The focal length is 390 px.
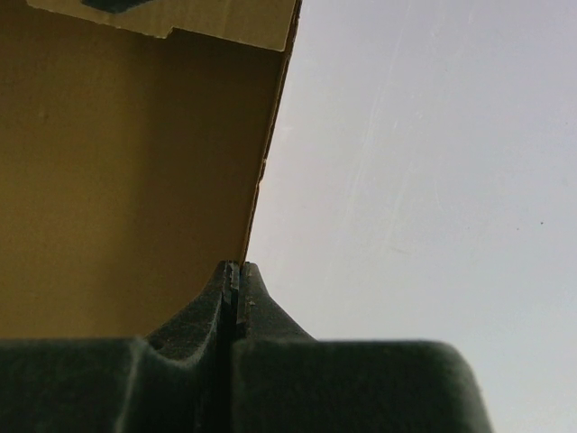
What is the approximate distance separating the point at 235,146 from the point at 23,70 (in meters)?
0.094

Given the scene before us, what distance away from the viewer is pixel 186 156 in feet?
0.558

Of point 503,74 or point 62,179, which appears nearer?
point 62,179

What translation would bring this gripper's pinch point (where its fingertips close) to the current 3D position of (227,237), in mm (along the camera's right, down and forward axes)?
(-9, -10, 25)

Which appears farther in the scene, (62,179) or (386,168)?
(386,168)

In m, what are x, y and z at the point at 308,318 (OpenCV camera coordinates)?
(0.031, 0.163, 0.628)

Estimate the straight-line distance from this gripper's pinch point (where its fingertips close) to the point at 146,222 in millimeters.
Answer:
56

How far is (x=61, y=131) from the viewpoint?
0.533 feet

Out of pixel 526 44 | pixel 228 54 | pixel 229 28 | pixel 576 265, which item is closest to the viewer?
pixel 229 28

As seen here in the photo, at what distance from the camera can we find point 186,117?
0.551 feet

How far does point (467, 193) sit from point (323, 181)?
0.666 ft

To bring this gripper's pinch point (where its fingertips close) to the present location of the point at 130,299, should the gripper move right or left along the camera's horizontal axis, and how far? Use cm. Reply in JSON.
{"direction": "left", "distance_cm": 5.6}

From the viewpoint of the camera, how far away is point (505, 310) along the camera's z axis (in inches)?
23.90

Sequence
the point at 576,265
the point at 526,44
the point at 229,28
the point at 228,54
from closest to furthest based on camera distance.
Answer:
the point at 229,28, the point at 228,54, the point at 526,44, the point at 576,265

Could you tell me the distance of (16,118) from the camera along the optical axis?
6.19 inches

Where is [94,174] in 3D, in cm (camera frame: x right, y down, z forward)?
(-8.7, -1.9, 16.8)

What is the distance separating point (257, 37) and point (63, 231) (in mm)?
121

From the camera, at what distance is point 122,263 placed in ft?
0.575

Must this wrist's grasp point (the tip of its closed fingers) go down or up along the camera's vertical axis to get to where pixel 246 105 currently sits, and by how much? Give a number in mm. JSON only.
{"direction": "up", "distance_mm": 68}

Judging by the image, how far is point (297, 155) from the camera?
0.581m

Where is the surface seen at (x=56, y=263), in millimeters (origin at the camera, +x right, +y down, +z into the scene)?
(-107, 22, 172)

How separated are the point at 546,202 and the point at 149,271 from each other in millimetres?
583

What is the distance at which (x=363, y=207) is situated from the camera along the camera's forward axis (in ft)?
1.929

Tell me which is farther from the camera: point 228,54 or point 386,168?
point 386,168

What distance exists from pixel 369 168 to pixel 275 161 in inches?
5.37

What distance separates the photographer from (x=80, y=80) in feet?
0.526

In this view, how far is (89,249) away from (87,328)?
0.127 ft
